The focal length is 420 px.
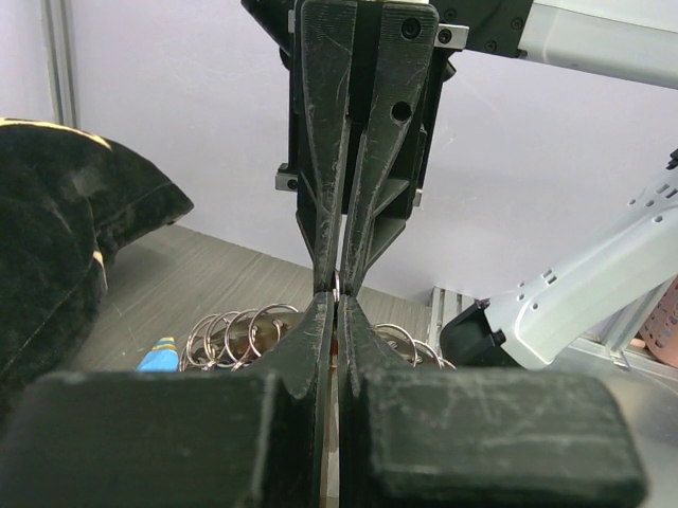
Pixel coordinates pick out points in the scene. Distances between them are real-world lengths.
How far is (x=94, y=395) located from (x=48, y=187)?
1.419ft

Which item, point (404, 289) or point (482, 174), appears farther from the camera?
point (404, 289)

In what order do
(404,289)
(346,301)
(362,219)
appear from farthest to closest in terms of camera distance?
(404,289) → (362,219) → (346,301)

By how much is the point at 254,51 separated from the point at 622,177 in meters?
0.58

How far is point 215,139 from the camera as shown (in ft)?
2.36

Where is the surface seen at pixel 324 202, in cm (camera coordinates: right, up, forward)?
(-0.6, 2.1, 16.2)

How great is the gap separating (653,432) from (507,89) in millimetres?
487

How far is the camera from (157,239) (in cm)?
68.4

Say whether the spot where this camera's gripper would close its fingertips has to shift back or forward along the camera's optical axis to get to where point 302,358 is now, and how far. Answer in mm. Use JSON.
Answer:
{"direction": "back", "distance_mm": 62}

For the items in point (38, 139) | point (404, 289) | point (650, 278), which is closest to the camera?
point (650, 278)

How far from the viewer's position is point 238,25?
0.61 meters

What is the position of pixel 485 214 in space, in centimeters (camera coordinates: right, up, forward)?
(23.3, 6.6, 65.7)

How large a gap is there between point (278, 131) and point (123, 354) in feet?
1.35

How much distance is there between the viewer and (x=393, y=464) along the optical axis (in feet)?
0.10

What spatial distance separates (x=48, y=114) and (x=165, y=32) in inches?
10.95

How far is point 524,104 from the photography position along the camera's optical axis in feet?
1.90

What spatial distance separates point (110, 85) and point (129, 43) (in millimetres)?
85

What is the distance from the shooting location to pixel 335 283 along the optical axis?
0.16m

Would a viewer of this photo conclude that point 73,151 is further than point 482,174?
No

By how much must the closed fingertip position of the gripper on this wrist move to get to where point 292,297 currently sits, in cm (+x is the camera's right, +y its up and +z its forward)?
(-6.6, -4.6, 47.0)

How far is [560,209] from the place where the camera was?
626mm

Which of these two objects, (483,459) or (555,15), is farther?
(555,15)

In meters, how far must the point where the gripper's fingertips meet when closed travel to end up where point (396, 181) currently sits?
0.07

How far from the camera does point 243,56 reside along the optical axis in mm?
649

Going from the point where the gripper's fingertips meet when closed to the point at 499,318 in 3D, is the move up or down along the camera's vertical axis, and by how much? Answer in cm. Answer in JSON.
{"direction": "down", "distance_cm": 3.8}

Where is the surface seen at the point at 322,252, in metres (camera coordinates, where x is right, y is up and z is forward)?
(-0.006, 0.001, 0.156)

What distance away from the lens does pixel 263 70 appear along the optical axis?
2.132 feet
